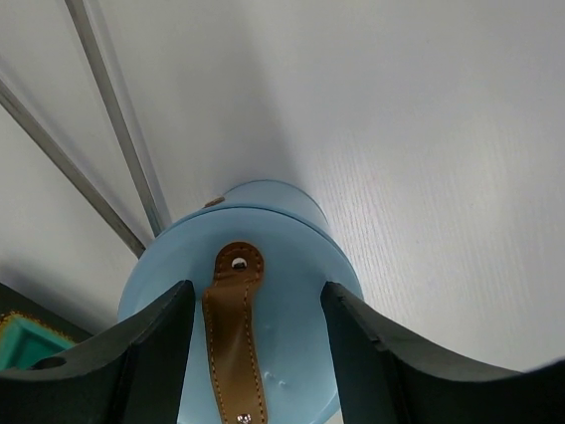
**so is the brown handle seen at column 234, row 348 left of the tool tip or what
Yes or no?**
Yes

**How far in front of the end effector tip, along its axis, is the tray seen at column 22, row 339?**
7.2 centimetres from the fingertips.

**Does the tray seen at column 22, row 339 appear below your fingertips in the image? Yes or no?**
Yes.

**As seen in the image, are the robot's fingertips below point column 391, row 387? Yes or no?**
No.

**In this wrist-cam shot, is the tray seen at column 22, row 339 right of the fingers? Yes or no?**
No

